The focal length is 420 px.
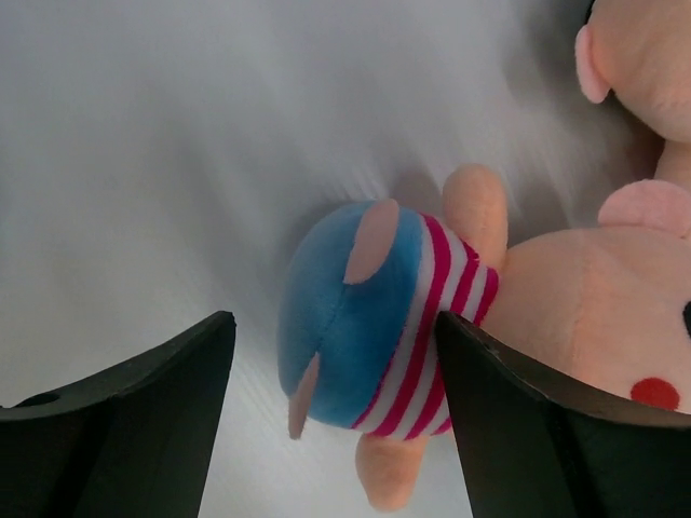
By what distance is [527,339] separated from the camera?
140 mm

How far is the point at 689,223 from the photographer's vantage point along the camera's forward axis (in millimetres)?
156

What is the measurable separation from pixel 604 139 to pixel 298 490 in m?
0.238

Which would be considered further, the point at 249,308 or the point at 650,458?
the point at 249,308

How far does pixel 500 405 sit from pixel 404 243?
0.059 metres

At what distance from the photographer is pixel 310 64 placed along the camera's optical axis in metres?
0.192

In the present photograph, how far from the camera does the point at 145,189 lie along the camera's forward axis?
0.188 meters

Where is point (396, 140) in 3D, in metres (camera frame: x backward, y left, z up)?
(-0.201, -0.024, 0.058)

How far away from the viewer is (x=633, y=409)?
0.069 meters

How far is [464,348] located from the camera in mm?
118

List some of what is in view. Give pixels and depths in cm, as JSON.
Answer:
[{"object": "boy doll", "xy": [416, 313], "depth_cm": 13.5}]

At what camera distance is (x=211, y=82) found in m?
0.187

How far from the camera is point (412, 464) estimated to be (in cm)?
15.9

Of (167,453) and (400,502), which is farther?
(400,502)

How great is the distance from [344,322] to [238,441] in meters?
0.114

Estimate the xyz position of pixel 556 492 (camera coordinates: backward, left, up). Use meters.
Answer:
(-0.069, -0.035, -0.038)

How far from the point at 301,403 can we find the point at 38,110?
166mm
